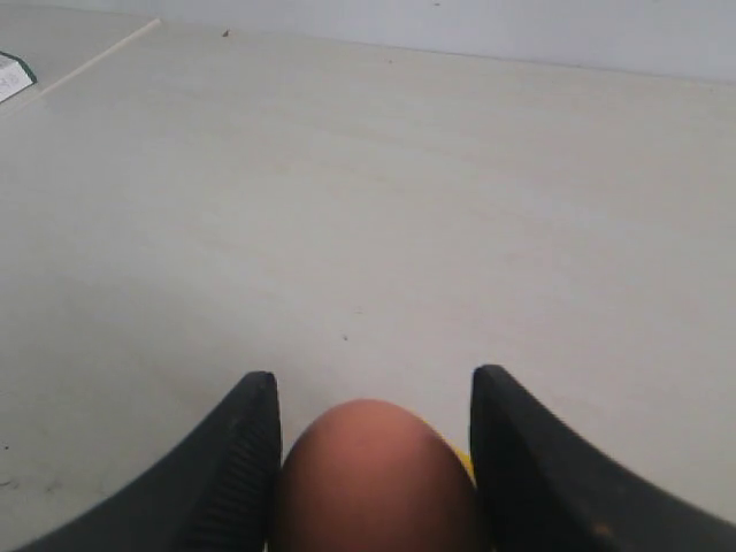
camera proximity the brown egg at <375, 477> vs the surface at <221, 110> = the brown egg at <375, 477>
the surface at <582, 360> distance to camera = 21.1 cm
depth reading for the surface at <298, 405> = 10.0 cm
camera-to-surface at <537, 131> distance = 31.3 cm
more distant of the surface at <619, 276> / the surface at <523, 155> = the surface at <523, 155>
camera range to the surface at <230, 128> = 40.1 cm
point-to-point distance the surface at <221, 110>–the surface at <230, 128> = 3.0 cm
